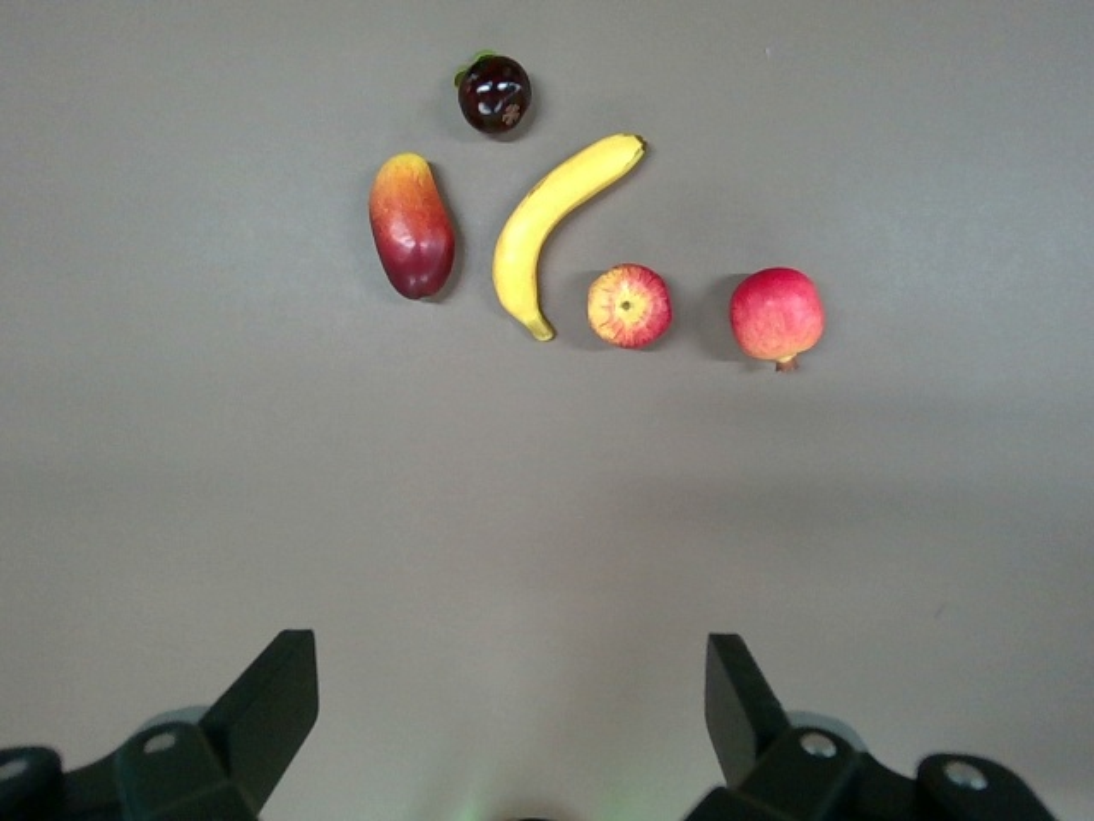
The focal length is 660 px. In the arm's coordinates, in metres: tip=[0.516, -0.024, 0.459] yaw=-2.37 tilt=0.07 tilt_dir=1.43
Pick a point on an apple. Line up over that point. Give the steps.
Apple: pixel (628, 295)
Where the gripper would land: (568, 420)
Offset right in the image ≈ 0.053 m
Offset up in the image ≈ 0.112 m
Image right, in the arm's axes = (cos(yaw), sin(yaw)) = (cos(-2.37), sin(-2.37)) = (-0.717, -0.697)
Image up, in the arm's axes = (-sin(yaw), cos(yaw)) = (0.697, -0.717)
Move = offset right · image right + offset up · image up = 0.053 · (-0.717, -0.697) + 0.112 · (0.697, -0.717) = (0.040, -0.117) m
New position = tip + move = (0.516, -0.024) + (0.040, -0.117) = (0.556, -0.141) m
Distance to move = √(0.040² + (-0.117)²) = 0.124 m
Lined up already (within 0.02 m)? 0.124 ≥ 0.02, so no
